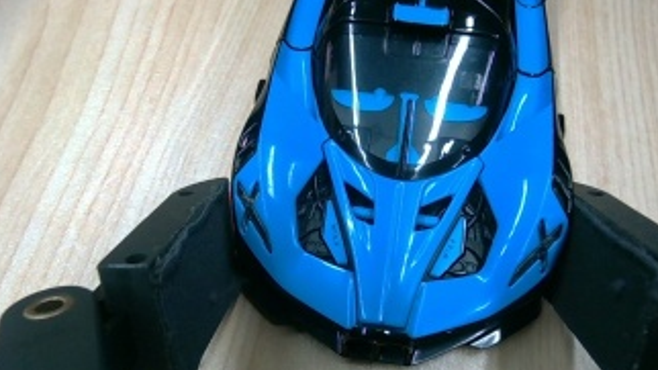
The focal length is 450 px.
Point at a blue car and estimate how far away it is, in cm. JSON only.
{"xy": [401, 176], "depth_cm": 8.1}
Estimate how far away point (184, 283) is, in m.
0.070
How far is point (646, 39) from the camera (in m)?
0.137
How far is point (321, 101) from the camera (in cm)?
8.7
